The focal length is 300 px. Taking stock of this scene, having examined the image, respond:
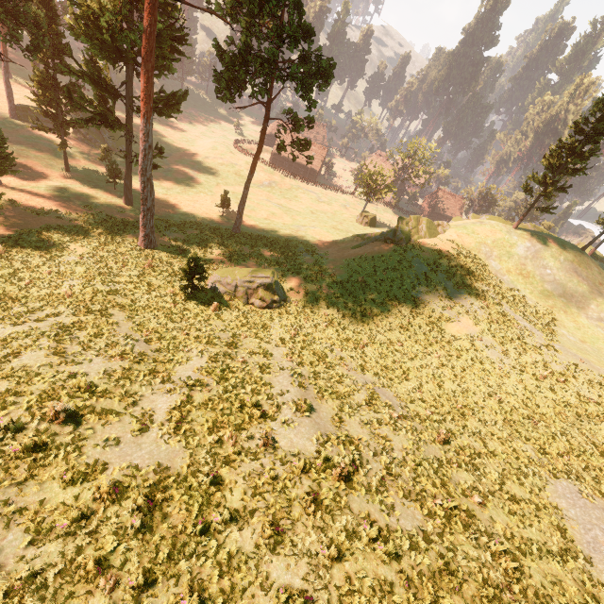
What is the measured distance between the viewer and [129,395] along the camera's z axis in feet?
38.8

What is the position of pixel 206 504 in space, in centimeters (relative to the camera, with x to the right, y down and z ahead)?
(-270, 570, 851)

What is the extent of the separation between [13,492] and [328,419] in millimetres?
10492

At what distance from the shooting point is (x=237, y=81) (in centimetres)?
2397

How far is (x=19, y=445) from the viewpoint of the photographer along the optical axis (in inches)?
332

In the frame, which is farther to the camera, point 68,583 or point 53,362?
point 53,362

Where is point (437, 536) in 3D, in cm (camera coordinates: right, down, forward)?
(420, 727, 936)

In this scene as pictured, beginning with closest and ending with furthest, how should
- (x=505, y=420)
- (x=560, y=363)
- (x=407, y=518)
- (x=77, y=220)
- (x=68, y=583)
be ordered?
(x=68, y=583) < (x=407, y=518) < (x=505, y=420) < (x=560, y=363) < (x=77, y=220)

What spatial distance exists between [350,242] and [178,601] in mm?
36760

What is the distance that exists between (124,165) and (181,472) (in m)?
50.9

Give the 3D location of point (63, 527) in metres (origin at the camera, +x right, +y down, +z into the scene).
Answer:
(-5.64, 5.33, 7.15)

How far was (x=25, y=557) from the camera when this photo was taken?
6.51m

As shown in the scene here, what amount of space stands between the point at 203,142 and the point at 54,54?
1422 inches

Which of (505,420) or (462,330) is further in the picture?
(462,330)

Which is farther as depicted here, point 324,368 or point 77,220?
point 77,220

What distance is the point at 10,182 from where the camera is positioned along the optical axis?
30.2 metres

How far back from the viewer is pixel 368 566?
786 cm

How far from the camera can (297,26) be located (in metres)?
24.1

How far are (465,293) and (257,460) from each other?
2491 centimetres

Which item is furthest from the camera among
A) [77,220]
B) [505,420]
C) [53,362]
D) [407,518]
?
[77,220]

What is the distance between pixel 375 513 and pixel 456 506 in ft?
12.3

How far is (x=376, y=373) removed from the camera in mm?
19484

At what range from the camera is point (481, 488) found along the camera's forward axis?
1245 centimetres
